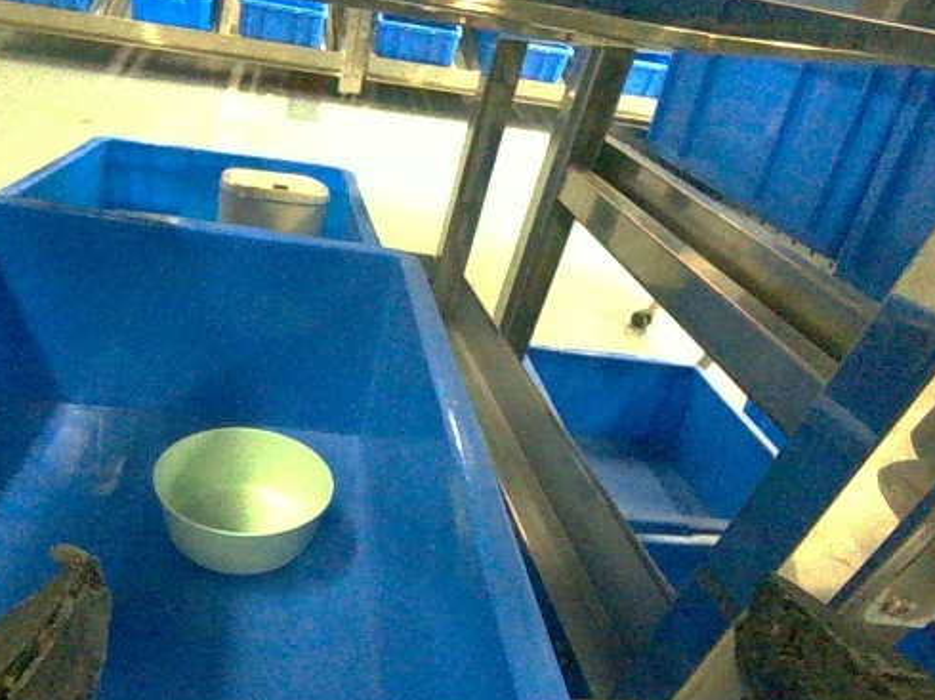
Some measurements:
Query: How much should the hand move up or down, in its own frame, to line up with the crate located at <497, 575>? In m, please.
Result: It's 0.125m down.
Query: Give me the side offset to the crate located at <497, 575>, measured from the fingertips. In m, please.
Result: About 0.040m to the right.
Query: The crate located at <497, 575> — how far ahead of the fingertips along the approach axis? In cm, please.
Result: About 14.3cm along the axis.
